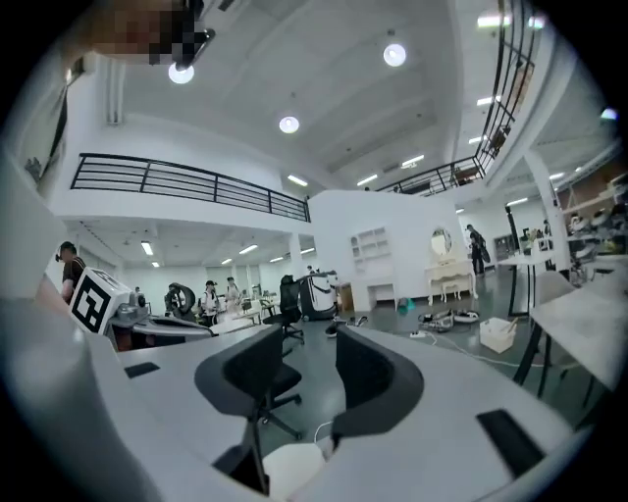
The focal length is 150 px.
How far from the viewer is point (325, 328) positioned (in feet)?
8.479

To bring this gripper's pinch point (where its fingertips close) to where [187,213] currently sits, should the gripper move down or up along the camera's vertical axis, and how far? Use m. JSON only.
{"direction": "up", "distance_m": 0.759}

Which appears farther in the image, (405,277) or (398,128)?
(398,128)

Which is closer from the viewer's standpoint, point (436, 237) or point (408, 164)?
point (436, 237)

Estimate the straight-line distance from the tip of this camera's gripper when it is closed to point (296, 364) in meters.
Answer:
1.953

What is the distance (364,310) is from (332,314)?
77.1 centimetres

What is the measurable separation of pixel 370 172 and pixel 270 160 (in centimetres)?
519.9

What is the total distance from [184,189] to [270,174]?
2.747 metres

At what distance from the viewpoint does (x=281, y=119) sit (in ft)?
12.115

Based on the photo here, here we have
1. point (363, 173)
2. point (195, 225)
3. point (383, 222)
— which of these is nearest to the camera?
point (195, 225)

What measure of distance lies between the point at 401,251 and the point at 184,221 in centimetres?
449.1

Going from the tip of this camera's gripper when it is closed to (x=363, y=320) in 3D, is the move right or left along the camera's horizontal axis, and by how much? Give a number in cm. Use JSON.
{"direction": "right", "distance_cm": 101.1}

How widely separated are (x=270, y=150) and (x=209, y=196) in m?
2.710

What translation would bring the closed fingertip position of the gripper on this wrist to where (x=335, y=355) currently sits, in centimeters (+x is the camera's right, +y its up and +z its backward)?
(31.4, -124.0, -151.4)

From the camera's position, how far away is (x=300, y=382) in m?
1.186

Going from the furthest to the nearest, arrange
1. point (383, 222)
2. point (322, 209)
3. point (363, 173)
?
point (363, 173) > point (322, 209) > point (383, 222)

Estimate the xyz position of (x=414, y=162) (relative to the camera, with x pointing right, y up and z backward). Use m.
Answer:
(5.100, 4.432, -5.707)

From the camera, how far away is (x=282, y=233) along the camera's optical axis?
4.137m

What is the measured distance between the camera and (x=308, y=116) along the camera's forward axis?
374.9 centimetres

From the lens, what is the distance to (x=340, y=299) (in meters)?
3.465

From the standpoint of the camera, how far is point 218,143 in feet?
10.085

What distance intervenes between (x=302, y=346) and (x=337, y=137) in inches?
254.57

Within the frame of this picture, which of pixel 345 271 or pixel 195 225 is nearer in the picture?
pixel 195 225

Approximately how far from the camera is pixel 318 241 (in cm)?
456.7

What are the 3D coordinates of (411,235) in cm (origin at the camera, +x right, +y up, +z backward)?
(231.8, 38.1, -299.9)

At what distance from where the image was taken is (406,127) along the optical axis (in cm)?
409.1

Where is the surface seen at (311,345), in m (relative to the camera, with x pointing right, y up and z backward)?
(0.014, -1.395, -1.994)
